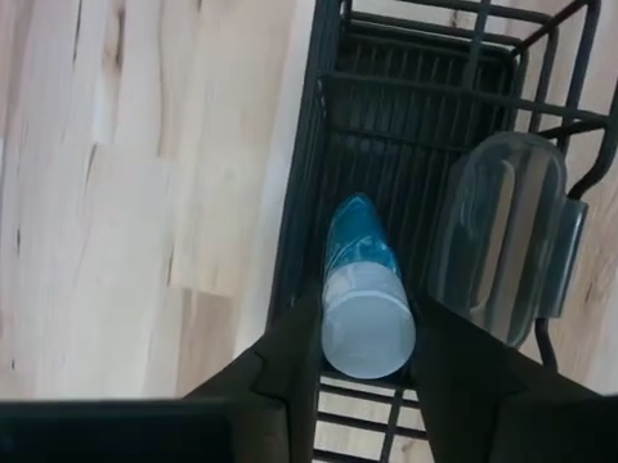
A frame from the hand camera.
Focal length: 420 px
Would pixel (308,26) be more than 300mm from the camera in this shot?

no

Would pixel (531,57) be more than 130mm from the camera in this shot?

yes

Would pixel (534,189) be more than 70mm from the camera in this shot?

yes

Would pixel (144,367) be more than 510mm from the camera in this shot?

no

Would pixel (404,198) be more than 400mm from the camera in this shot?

no

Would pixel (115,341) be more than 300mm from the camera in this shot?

no

